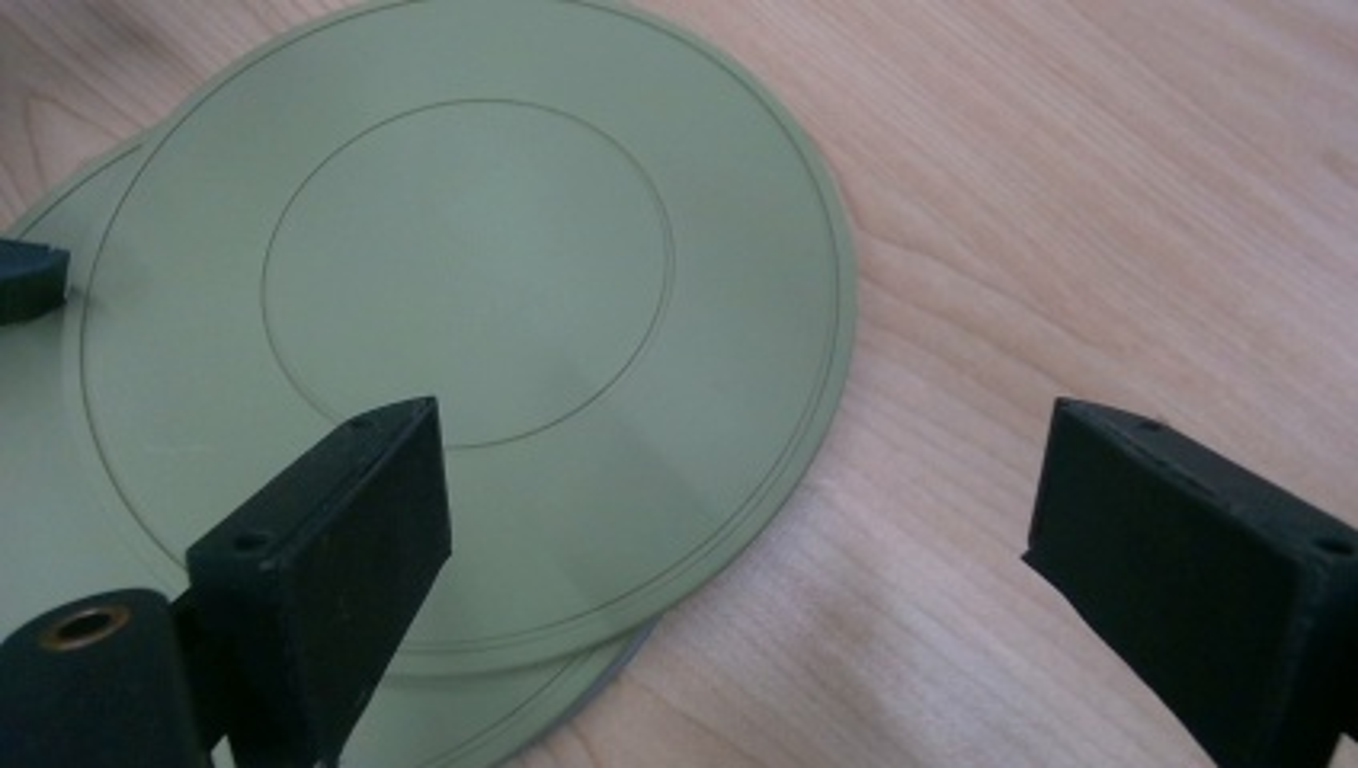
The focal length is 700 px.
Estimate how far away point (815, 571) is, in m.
0.140
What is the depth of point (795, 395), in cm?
14.3
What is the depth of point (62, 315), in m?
0.139
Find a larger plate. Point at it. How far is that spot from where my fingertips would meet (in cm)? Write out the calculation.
Where the fingertips would meet: at (732, 437), depth ≈ 11.2 cm
Larger plate: at (482, 206), depth ≈ 15.2 cm
Ahead = object depth - fingertip depth = 15.2 - 11.2 = 4.0 cm
Right of the fingertips ≈ -5.1 cm
Down from the fingertips ≈ -4.7 cm
Straight-line distance = √(ahead² + right² + down²) = √(4.0² + (-5.1)² + (-4.7)²) = 8.0 cm
